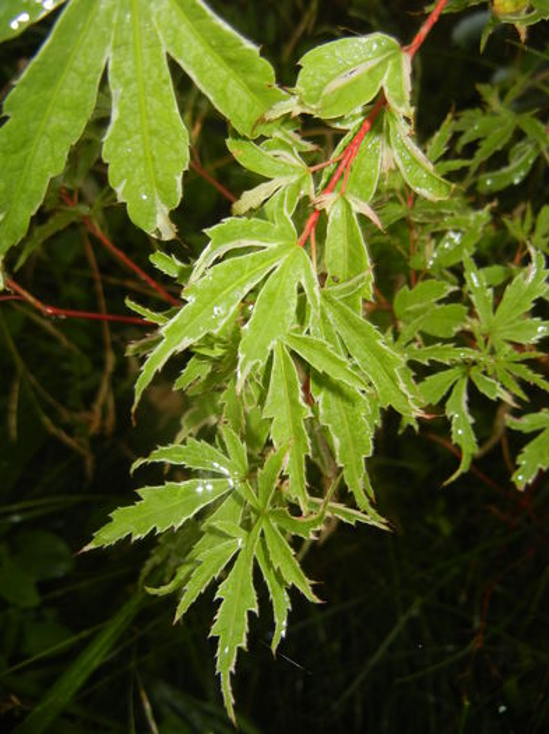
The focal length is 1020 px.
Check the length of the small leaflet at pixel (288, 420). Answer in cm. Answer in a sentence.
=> Judging from the image, the small leaflet at pixel (288, 420) is about 3.3 cm long.
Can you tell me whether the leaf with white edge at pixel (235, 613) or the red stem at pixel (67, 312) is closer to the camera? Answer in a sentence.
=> Weighing the leaf with white edge at pixel (235, 613) against the red stem at pixel (67, 312) for camera distance, the nearer is the leaf with white edge.
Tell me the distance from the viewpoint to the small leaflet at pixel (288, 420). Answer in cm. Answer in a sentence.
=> The distance from the camera to the small leaflet at pixel (288, 420) is 20.2 cm.
